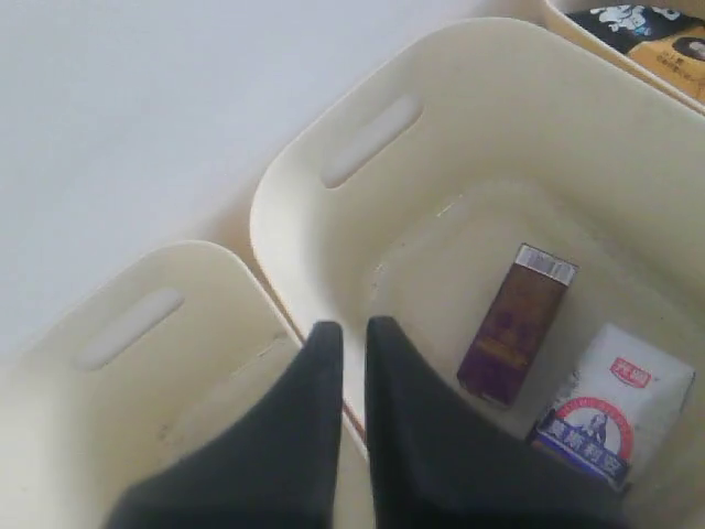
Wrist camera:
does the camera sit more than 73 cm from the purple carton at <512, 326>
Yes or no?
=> no
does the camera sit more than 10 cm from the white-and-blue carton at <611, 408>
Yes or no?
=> yes
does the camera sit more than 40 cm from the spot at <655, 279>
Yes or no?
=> no
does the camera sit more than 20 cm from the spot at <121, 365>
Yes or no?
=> yes
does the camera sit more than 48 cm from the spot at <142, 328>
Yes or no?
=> no
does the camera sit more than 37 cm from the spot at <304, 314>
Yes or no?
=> no
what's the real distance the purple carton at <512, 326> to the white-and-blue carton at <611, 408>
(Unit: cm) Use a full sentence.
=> The Euclidean distance from the purple carton at <512, 326> to the white-and-blue carton at <611, 408> measures 6.6 cm.
